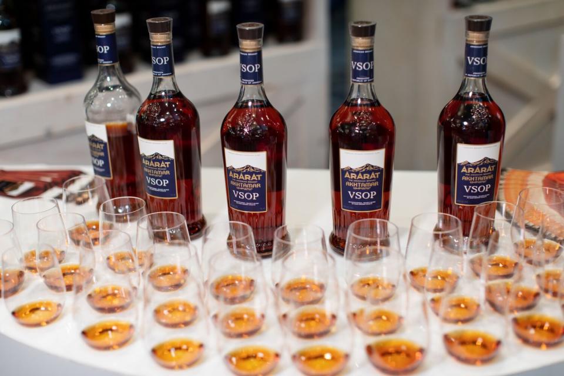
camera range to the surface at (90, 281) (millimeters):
1132
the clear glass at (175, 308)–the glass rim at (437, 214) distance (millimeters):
315
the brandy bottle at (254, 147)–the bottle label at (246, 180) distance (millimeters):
41
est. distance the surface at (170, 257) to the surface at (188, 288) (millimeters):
60
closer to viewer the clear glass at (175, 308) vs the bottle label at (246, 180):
clear glass
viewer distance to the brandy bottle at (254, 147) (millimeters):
1280
